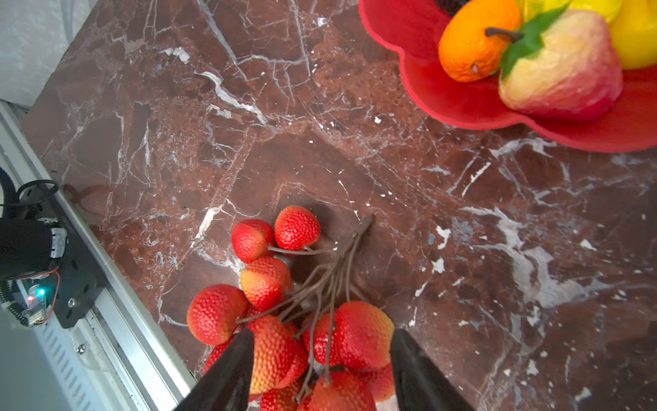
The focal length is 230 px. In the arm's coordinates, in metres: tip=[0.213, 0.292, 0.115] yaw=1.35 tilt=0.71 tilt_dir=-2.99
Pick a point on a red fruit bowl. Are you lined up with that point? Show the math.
Red fruit bowl: pixel (404, 24)
Where the gripper would land if it went straight down: (345, 306)
Error right in the picture ≈ 0.052 m
Error up in the picture ≈ 0.208 m
Picture right, in the arm's axes = (cos(yaw), sin(yaw)) = (cos(1.35), sin(1.35)) = (0.219, 0.976)
Picture up, in the arm's axes = (-sin(yaw), cos(yaw)) = (-0.976, 0.219)
Move = error right × picture right + error up × picture up = 0.052 × (0.219, 0.976) + 0.208 × (-0.976, 0.219) = (-0.192, 0.096) m
Goal = tip + move = (0.213, 0.292) + (-0.192, 0.096) = (0.021, 0.388) m
Distance to move = √((-0.192)² + 0.096²) = 0.215 m
Lined up (within 0.02 m)? 0.215 ≥ 0.02, so no
